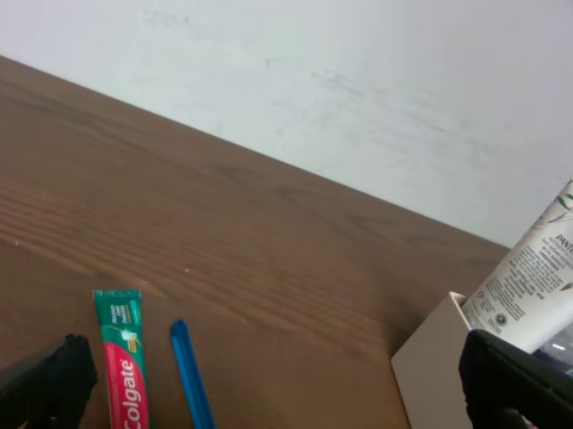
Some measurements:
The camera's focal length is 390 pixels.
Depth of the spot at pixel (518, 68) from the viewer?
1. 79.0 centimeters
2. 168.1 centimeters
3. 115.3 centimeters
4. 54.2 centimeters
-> 4
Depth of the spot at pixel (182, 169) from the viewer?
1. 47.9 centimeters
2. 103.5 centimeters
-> 1
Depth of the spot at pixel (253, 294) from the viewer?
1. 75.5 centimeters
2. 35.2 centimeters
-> 2
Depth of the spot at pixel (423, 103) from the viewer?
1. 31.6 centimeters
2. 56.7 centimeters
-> 2
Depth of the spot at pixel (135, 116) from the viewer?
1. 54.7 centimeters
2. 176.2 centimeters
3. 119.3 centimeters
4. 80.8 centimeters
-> 1
